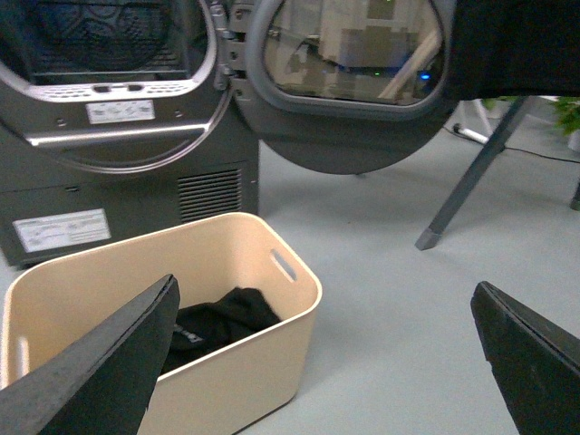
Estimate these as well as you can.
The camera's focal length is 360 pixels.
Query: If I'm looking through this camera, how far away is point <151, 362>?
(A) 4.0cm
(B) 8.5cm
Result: (B)
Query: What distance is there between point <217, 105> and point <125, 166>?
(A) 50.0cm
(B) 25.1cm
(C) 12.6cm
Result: (B)
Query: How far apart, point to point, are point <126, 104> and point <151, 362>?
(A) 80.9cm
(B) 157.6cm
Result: (A)
